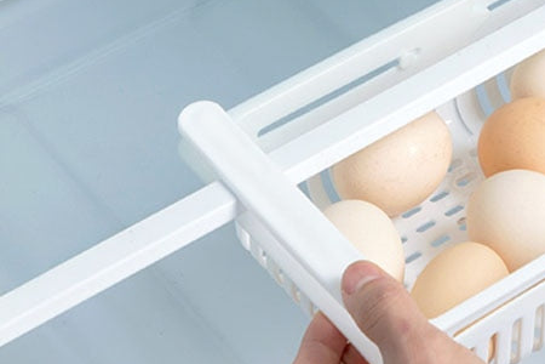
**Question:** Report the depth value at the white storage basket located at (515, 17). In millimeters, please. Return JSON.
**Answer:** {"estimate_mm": 1349}

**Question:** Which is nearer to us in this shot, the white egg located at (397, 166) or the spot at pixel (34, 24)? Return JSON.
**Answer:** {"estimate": "white egg located at (397, 166)"}

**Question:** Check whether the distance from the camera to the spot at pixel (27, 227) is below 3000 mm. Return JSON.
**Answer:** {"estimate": true}

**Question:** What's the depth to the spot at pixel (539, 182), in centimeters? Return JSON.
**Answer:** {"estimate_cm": 128.0}

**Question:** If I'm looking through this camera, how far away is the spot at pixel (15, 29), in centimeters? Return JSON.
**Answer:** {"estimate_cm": 153.6}

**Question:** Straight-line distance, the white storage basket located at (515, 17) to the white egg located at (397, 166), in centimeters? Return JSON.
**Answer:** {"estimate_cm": 10.4}

